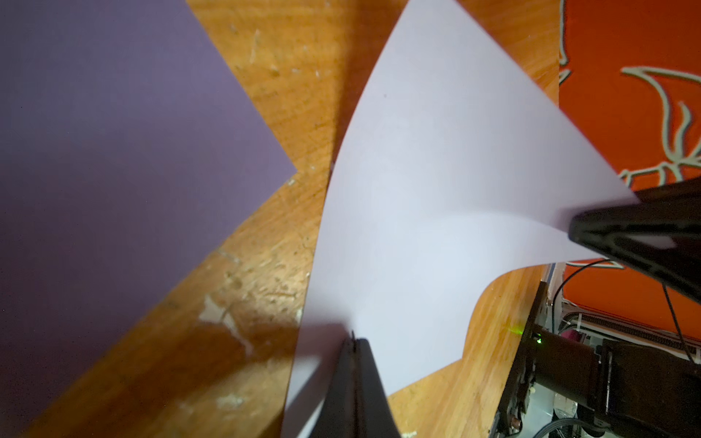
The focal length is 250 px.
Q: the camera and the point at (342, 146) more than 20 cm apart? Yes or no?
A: No
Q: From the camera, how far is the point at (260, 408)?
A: The z-distance from the camera to the point at (260, 408) is 7.4 cm.
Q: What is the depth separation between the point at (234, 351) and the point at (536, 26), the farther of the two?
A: Along the optical axis, the point at (536, 26) is offset behind the point at (234, 351) by 18.5 cm.
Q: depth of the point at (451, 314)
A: Seen from the camera, the point at (451, 314) lies at a depth of 15.1 cm.
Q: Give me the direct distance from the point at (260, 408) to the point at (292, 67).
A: The point at (292, 67) lies at a distance from the point at (260, 408) of about 9.7 cm.
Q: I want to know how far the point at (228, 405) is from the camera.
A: From where the picture was taken, the point at (228, 405) is about 6.8 cm away.
